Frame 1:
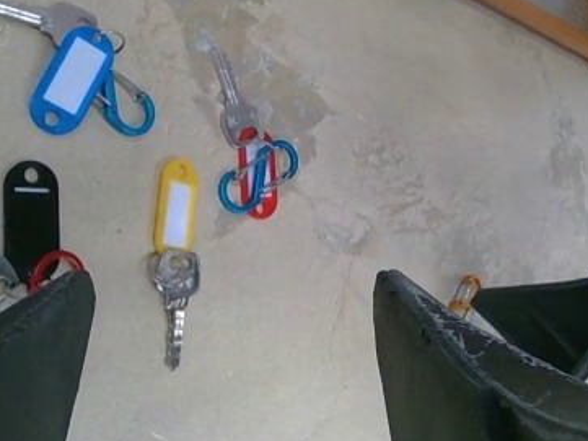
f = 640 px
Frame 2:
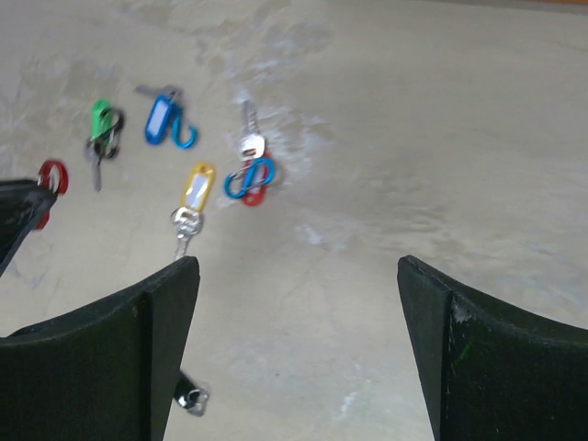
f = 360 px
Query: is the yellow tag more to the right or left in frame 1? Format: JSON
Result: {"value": "left"}
